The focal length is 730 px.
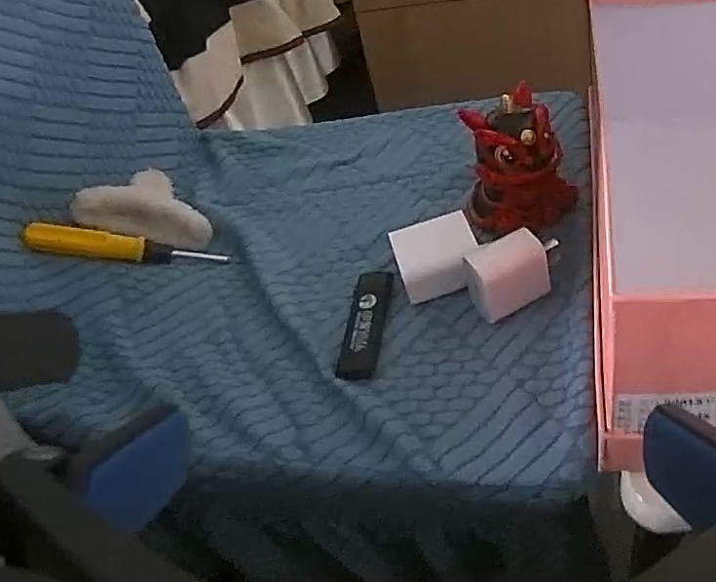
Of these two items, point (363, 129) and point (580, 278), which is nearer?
point (580, 278)

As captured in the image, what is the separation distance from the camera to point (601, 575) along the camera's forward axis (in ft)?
1.322

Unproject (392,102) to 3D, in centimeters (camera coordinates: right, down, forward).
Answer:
(5.9, -33.6, 126.0)

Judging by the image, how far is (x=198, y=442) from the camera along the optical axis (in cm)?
41.8

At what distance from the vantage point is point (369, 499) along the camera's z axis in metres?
0.388

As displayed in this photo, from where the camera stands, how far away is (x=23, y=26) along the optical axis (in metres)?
0.480

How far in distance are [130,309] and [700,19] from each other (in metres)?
0.474

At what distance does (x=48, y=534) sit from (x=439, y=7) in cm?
115.7

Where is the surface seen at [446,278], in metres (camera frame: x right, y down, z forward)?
(0.054, -0.008, 0.442)

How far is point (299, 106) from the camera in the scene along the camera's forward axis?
3.312 ft

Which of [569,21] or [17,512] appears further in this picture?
[569,21]

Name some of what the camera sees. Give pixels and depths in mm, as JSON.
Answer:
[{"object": "fuzzy beige clip", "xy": [144, 211], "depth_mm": 545}, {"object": "black USB stick", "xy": [363, 335], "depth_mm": 438}, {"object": "yellow screwdriver", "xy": [95, 243], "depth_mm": 510}, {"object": "red figurine", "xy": [514, 172], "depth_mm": 437}, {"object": "blue blanket", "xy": [310, 259], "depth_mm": 517}]

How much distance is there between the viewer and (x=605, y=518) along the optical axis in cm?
36.1

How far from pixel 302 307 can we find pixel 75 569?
0.415 meters

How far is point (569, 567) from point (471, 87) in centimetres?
96.2

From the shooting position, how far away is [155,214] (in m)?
0.548

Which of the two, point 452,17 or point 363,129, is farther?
point 452,17

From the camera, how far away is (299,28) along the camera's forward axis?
3.377ft
